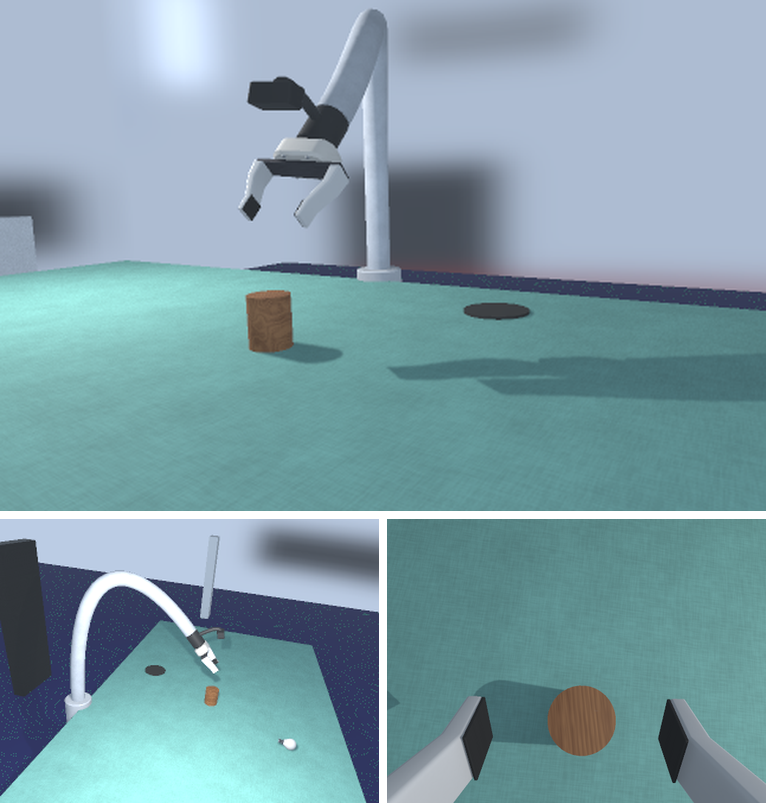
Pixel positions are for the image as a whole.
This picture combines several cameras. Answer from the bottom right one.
Input: Need depth of the spot at pixel (733, 541) from the camera. Answer in inches. A rough figure will do. Just the number.
Output: 12
Input: What depth does the camera see the cylinder @ (581, 720) at? Answer in inches. A rough figure will do. Just the number.
Output: 8
Input: Guess how far the spot at pixel (522, 677) is from the lens. Answer in inches. A rough figure will do. Just the number.
Output: 10
